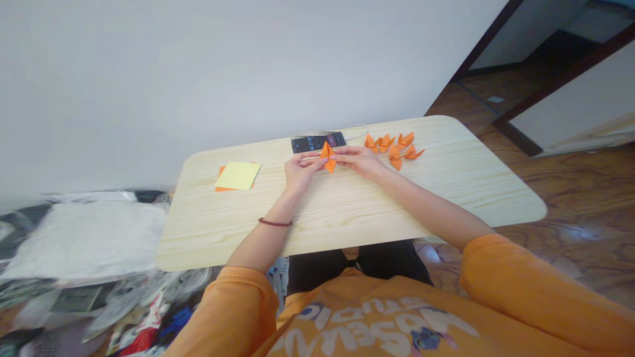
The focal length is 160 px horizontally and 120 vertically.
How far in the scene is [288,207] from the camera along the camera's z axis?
29.2cm

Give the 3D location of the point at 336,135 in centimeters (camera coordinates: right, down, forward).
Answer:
(4.4, -16.4, 43.5)

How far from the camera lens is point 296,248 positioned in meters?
0.30

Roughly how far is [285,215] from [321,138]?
288 mm

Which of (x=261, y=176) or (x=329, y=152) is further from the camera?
(x=261, y=176)

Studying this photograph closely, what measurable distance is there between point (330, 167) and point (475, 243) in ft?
0.91

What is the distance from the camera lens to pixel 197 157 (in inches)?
17.74

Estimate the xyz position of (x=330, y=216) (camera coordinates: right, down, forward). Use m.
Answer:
(0.021, 0.102, 0.330)

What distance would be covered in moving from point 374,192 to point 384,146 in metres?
0.17

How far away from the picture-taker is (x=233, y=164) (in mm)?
430

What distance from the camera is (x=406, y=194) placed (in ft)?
0.94

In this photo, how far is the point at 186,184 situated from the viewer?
0.41 m

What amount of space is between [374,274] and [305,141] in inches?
19.82

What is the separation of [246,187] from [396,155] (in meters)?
0.38

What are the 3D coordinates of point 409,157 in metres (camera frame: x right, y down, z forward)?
(0.215, -0.073, 0.384)

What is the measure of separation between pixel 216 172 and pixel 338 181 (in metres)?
0.33

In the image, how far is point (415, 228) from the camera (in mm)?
300

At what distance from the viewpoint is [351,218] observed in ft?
1.06

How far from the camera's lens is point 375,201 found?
0.34m

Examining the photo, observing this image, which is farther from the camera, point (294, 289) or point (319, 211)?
point (294, 289)

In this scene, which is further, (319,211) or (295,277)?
(295,277)
